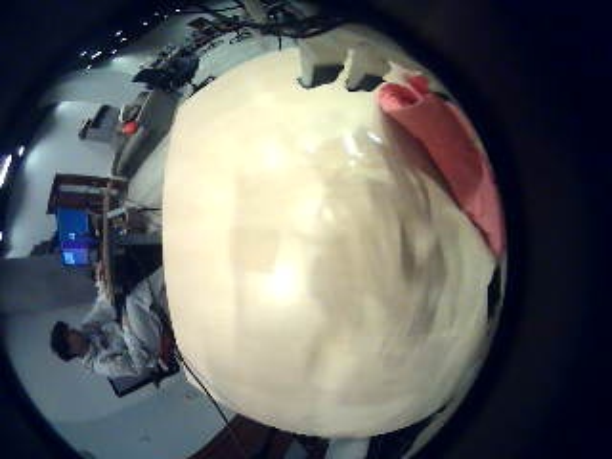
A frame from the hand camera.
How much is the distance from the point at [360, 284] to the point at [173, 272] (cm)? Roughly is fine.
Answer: 29 cm
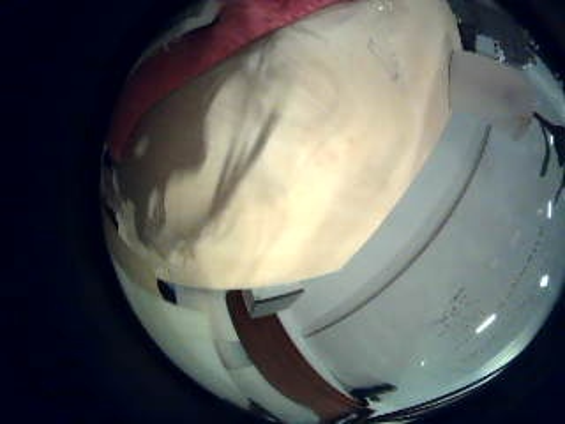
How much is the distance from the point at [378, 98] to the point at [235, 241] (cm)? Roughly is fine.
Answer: 20 cm
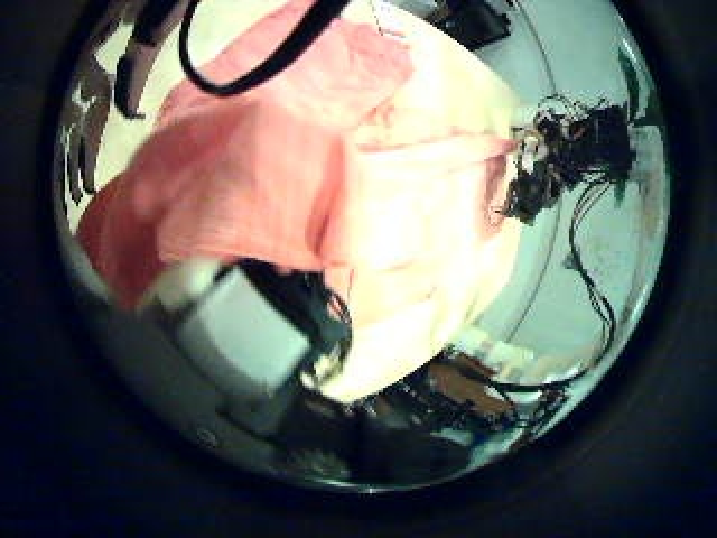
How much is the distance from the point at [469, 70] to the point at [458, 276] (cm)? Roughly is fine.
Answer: 41 cm
